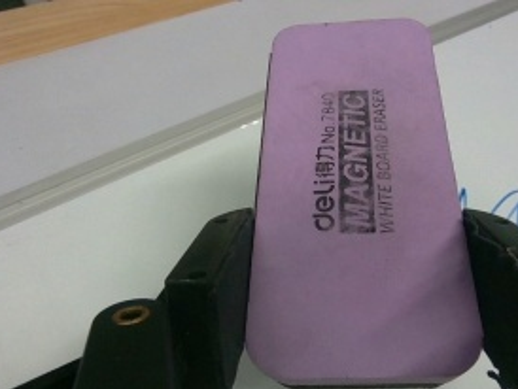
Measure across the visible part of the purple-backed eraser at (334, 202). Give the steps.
Physical size ≈ 4.6 cm
Edges: (258, 202), (458, 202)
Apparent size = 458 - 258 = 200 px
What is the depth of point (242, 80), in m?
0.257
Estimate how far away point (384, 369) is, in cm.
7.9
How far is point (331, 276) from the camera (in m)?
0.085
